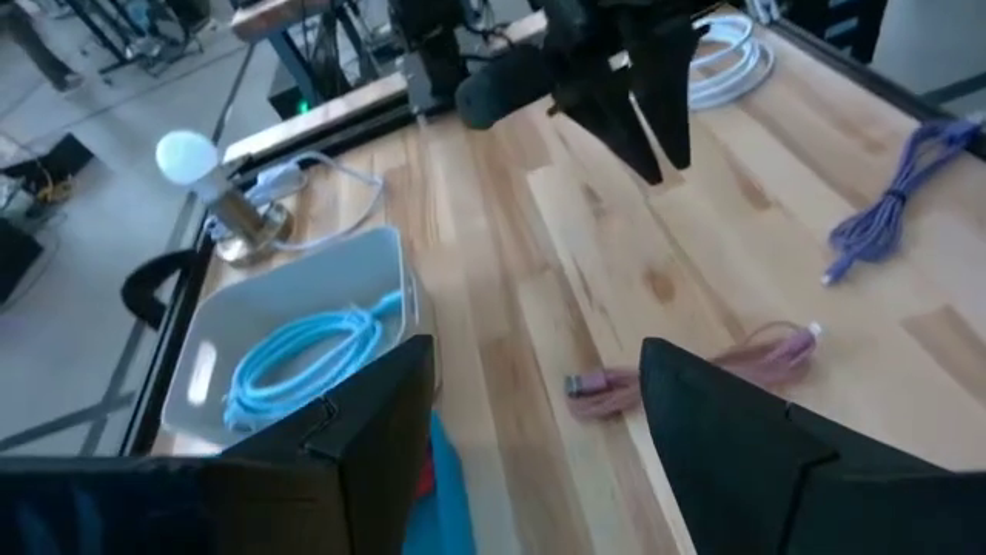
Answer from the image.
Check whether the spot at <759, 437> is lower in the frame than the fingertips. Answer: Yes.
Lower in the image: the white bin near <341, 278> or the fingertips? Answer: The fingertips are lower in the image.
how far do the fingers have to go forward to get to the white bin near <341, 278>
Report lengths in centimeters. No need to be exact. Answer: 34 centimeters ahead.
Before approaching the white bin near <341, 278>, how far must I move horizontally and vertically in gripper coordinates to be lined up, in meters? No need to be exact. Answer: Aligning the claw with the white bin near <341, 278> in the gripper's own frame takes 0.15 meters to the left and 0.10 meters down.
